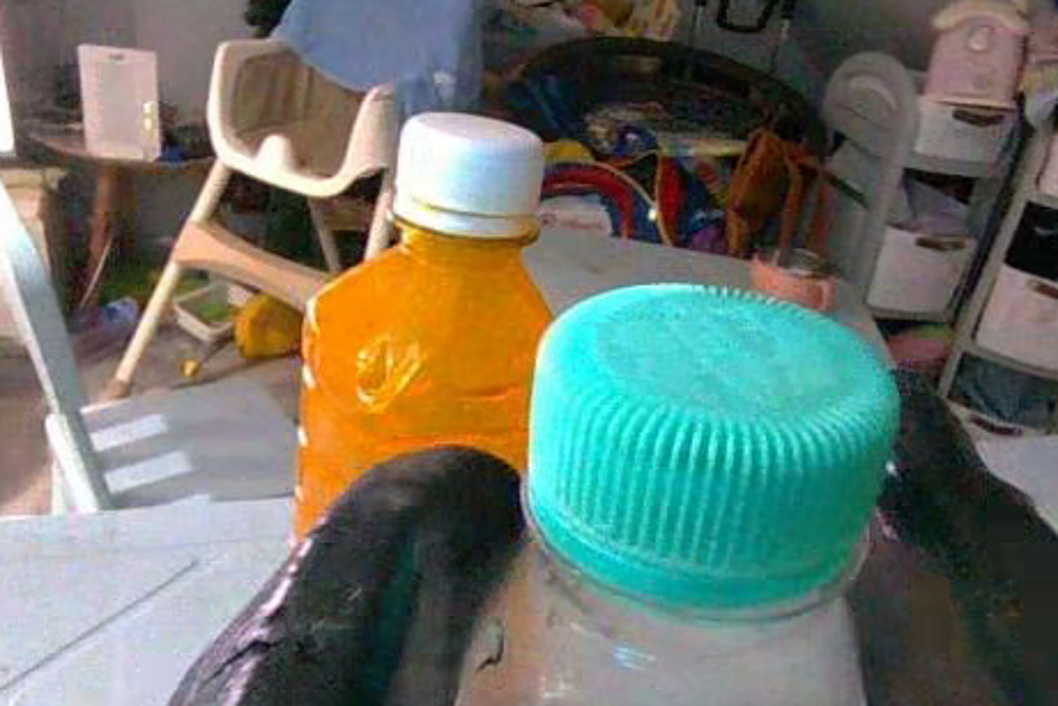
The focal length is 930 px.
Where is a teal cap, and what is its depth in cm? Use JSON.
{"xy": [711, 426], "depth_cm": 6.8}
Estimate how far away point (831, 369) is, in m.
0.078
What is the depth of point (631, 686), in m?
0.083
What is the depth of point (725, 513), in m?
0.069
